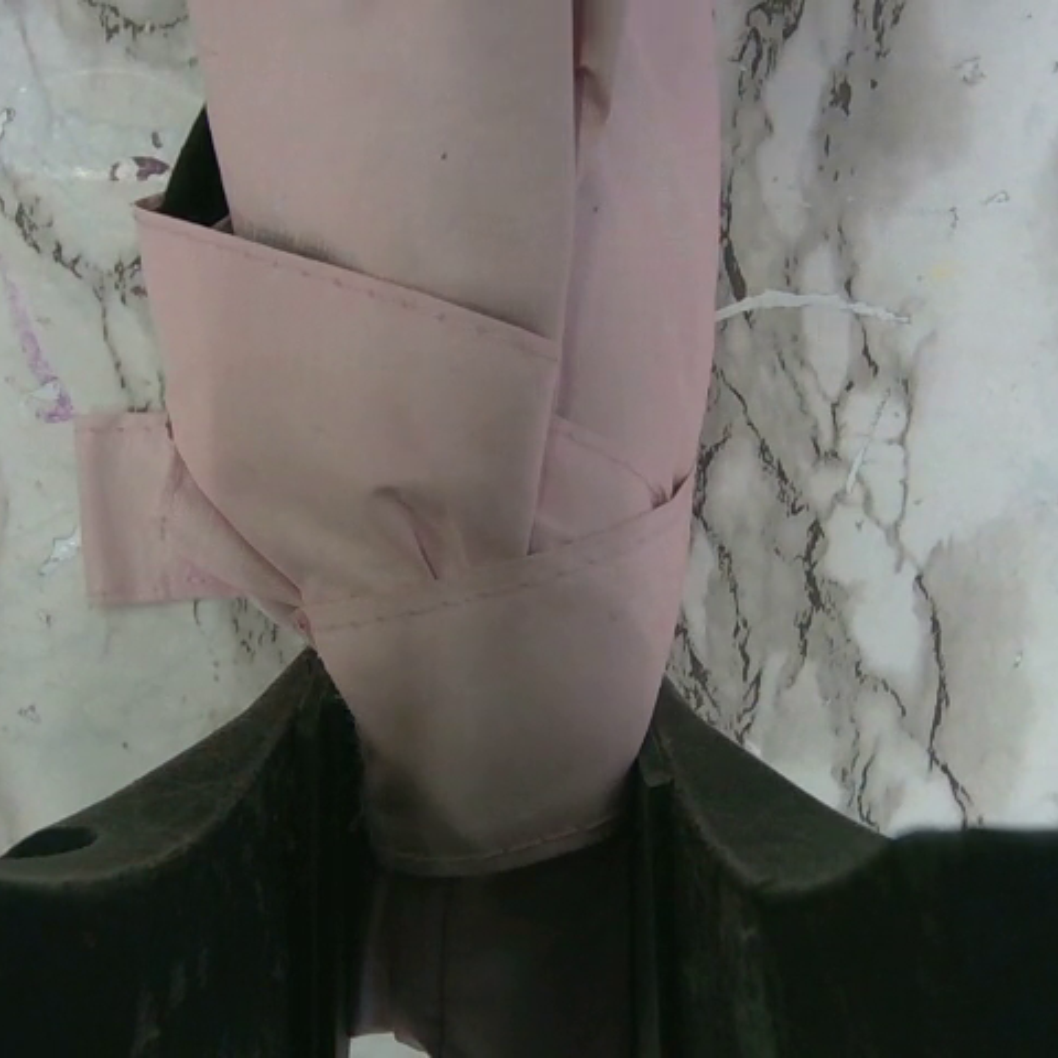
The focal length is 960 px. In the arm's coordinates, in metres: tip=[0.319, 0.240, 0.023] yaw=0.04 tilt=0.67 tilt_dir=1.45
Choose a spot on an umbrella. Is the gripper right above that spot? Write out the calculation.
Umbrella: pixel (468, 419)
Spot straight below the gripper: (490, 655)
Offset right in the picture ≈ -0.005 m
Offset up in the picture ≈ 0.041 m
Picture right, in the arm's axes = (cos(yaw), sin(yaw)) = (cos(0.04), sin(0.04)) = (0.999, 0.040)
Picture up, in the arm's axes = (-sin(yaw), cos(yaw)) = (-0.040, 0.999)
Move = offset right × picture right + offset up × picture up = -0.005 × (0.999, 0.040) + 0.041 × (-0.040, 0.999) = (-0.007, 0.041) m
Goal = tip + move = (0.319, 0.240) + (-0.007, 0.041) = (0.312, 0.281) m
Length of the move = √((-0.007)² + 0.041²) = 0.042 m
Lined up (within 0.02 m)? 0.042 ≥ 0.02, so no
